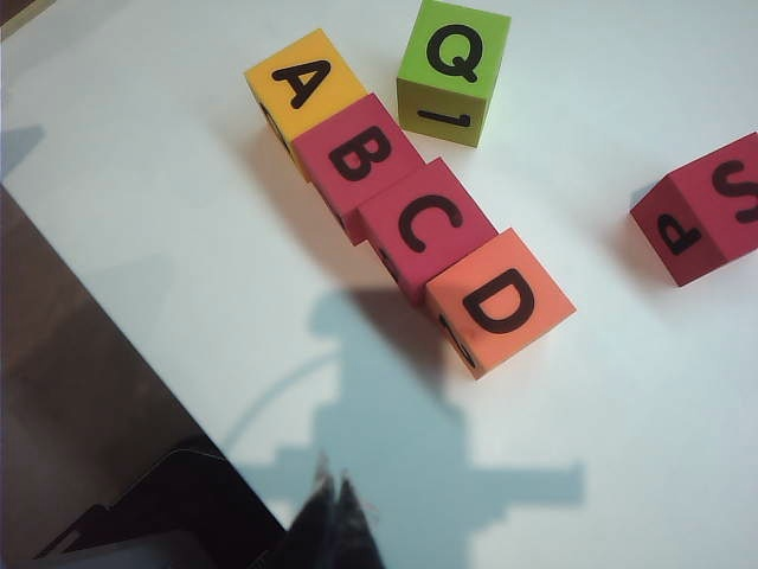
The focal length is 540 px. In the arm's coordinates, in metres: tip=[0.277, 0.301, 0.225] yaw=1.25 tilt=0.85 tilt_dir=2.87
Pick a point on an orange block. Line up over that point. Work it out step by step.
Orange block: pixel (500, 298)
Where the gripper would land: (390, 465)
Gap right in the picture ≈ 0.052 m
Gap up in the picture ≈ 0.076 m
Picture right, in the arm's axes = (cos(yaw), sin(yaw)) = (cos(1.25), sin(1.25)) = (0.315, 0.949)
Picture up, in the arm's axes = (-sin(yaw), cos(yaw)) = (-0.949, 0.315)
Move = gap right · picture right + gap up · picture up = 0.052 · (0.315, 0.949) + 0.076 · (-0.949, 0.315) = (-0.056, 0.073) m
Goal = tip + move = (0.277, 0.301) + (-0.056, 0.073) = (0.221, 0.374) m
Distance to move = √((-0.056)² + 0.073²) = 0.092 m
Lined up before the move (within 0.02 m)? 0.092 ≥ 0.02, so no
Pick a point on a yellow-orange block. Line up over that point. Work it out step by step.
Yellow-orange block: pixel (304, 85)
Where the gripper would land: (390, 465)
Gap right in the picture ≈ -0.046 m
Gap up in the picture ≈ 0.190 m
Picture right, in the arm's axes = (cos(yaw), sin(yaw)) = (cos(1.25), sin(1.25)) = (0.315, 0.949)
Picture up, in the arm's axes = (-sin(yaw), cos(yaw)) = (-0.949, 0.315)
Move = gap right · picture right + gap up · picture up = -0.046 · (0.315, 0.949) + 0.190 · (-0.949, 0.315) = (-0.195, 0.016) m
Goal = tip + move = (0.277, 0.301) + (-0.195, 0.016) = (0.082, 0.317) m
Distance to move = √((-0.195)² + 0.016²) = 0.196 m
Lined up before the move (within 0.02 m)? 0.196 ≥ 0.02, so no
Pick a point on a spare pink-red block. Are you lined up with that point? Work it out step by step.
Spare pink-red block: pixel (701, 208)
Where the gripper would land: (390, 465)
Gap right in the picture ≈ 0.147 m
Gap up in the picture ≈ 0.120 m
Picture right, in the arm's axes = (cos(yaw), sin(yaw)) = (cos(1.25), sin(1.25)) = (0.315, 0.949)
Picture up, in the arm's axes = (-sin(yaw), cos(yaw)) = (-0.949, 0.315)
Move = gap right · picture right + gap up · picture up = 0.147 · (0.315, 0.949) + 0.120 · (-0.949, 0.315) = (-0.068, 0.177) m
Goal = tip + move = (0.277, 0.301) + (-0.068, 0.177) = (0.209, 0.478) m
Distance to move = √((-0.068)² + 0.177²) = 0.190 m
Lined up (within 0.02 m)? 0.190 ≥ 0.02, so no
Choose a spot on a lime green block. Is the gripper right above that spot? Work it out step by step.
Lime green block: pixel (455, 68)
Where the gripper would land: (390, 465)
Gap right in the picture ≈ 0.032 m
Gap up in the picture ≈ 0.198 m
Picture right, in the arm's axes = (cos(yaw), sin(yaw)) = (cos(1.25), sin(1.25)) = (0.315, 0.949)
Picture up, in the arm's axes = (-sin(yaw), cos(yaw)) = (-0.949, 0.315)
Move = gap right · picture right + gap up · picture up = 0.032 · (0.315, 0.949) + 0.198 · (-0.949, 0.315) = (-0.178, 0.093) m
Goal = tip + move = (0.277, 0.301) + (-0.178, 0.093) = (0.099, 0.394) m
Distance to move = √((-0.178)² + 0.093²) = 0.201 m
Lined up (within 0.02 m)? 0.201 ≥ 0.02, so no
